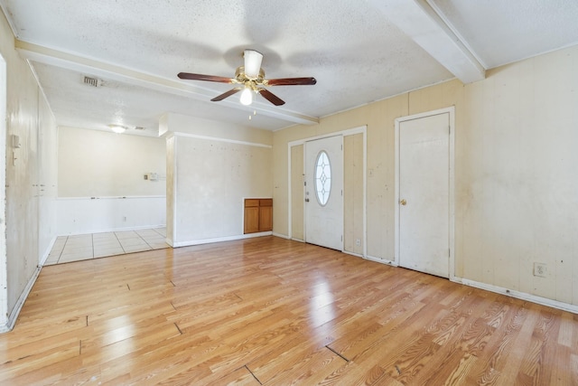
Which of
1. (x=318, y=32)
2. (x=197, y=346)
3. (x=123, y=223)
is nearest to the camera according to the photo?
(x=197, y=346)

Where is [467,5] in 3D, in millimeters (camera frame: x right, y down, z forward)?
(1344, -1408, 1880)

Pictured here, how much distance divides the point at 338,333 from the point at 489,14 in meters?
2.77

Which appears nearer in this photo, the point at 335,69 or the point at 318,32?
the point at 318,32

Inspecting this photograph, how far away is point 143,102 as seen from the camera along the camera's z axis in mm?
4016

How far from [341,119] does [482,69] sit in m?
2.09

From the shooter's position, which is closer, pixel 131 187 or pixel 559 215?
pixel 559 215

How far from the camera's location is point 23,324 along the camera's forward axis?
204cm

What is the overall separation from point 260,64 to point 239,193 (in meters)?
3.47

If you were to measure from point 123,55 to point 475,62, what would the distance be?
3.66 m

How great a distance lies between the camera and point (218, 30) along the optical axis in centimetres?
219

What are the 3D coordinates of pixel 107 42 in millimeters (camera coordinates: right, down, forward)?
(-1748, -1440, 2396)

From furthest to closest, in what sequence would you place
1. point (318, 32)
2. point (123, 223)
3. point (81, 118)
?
point (123, 223), point (81, 118), point (318, 32)

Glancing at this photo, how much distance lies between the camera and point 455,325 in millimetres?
2086

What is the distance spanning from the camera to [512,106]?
266 cm

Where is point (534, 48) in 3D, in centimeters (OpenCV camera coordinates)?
(237, -140, 241)

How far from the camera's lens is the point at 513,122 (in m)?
2.66

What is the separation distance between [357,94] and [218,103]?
2114mm

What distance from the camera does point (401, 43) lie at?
2383 mm

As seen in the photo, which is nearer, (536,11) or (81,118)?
(536,11)

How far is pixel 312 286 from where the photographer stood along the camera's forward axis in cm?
291

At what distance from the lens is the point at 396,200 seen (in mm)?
3641

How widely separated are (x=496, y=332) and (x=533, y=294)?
0.99 m
